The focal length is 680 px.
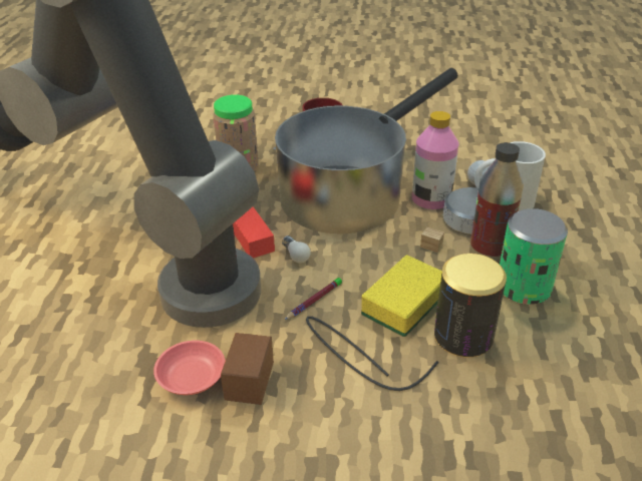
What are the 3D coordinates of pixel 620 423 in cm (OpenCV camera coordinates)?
(33.2, 20.3, 75.9)

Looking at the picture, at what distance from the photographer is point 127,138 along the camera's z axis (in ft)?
4.193

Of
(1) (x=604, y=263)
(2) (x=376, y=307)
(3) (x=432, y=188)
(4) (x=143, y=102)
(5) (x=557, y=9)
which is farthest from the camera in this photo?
(5) (x=557, y=9)

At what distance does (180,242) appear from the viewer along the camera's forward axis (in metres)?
0.808

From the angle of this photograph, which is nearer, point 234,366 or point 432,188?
point 234,366

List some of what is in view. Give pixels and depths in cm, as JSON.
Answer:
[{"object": "bottle", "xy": [434, 162], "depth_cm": 103.6}, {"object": "jar", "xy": [237, 125], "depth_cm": 110.1}, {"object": "sponge", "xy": [402, 296], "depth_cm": 87.6}, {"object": "pencil", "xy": [314, 298], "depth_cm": 91.3}]

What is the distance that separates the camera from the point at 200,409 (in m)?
0.780

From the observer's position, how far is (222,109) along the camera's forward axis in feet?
3.588

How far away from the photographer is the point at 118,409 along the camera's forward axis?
781mm

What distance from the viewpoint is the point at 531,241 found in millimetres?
847

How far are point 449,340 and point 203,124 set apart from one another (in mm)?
711

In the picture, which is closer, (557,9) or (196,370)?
(196,370)

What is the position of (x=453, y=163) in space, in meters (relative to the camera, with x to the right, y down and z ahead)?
(0.204, -0.118, 1.049)

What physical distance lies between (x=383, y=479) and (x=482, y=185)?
41.5cm

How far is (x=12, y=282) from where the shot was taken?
95.9cm

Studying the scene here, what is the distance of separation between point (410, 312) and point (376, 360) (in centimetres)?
7.4

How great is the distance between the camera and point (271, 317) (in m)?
0.898

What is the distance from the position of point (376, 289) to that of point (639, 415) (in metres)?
0.337
